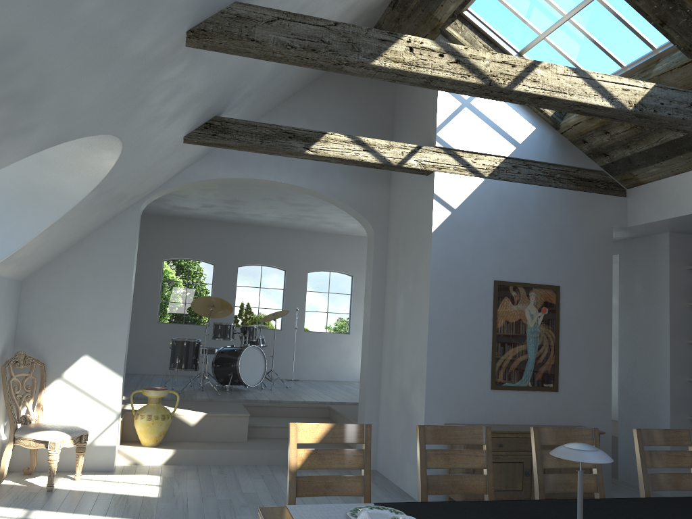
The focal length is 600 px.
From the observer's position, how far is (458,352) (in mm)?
5670

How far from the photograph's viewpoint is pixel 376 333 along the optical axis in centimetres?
680

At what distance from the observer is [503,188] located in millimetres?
5969

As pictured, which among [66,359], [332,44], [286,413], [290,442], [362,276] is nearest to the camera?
[290,442]

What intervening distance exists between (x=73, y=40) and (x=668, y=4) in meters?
3.95

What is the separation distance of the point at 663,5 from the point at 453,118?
205cm

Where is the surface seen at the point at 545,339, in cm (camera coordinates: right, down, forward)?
(197, 79, 592)

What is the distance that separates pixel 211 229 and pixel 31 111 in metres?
8.68

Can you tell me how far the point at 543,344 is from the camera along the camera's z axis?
233 inches

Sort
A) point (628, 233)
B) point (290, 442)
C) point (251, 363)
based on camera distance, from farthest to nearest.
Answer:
point (251, 363), point (628, 233), point (290, 442)

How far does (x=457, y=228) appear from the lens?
5.79m

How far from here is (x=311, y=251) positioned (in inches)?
472

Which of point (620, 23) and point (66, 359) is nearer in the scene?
point (620, 23)

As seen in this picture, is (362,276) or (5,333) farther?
(362,276)

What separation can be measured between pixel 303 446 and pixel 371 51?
482 cm

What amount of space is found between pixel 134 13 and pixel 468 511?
2720 mm

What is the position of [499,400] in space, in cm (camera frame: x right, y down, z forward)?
(147, 135, 574)

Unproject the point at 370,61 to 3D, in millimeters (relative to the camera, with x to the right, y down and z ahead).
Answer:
(147, -1183, 3574)

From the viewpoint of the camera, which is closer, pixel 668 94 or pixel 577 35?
pixel 668 94

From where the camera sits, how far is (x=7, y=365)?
5339 millimetres

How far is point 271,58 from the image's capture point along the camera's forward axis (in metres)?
3.57

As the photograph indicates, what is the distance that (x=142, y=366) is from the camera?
10940mm

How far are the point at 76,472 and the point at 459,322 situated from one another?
3.83 meters
